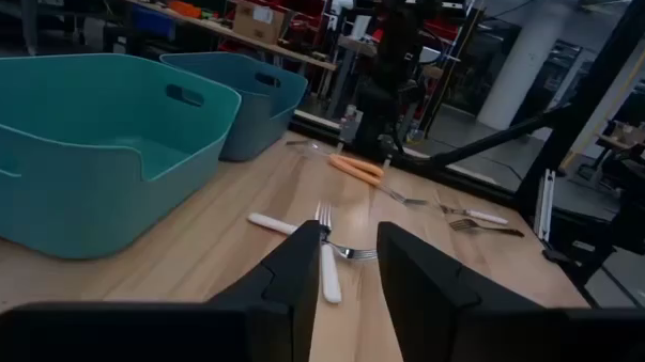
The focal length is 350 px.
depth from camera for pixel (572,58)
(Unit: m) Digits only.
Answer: 4.680
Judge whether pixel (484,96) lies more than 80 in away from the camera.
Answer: Yes.
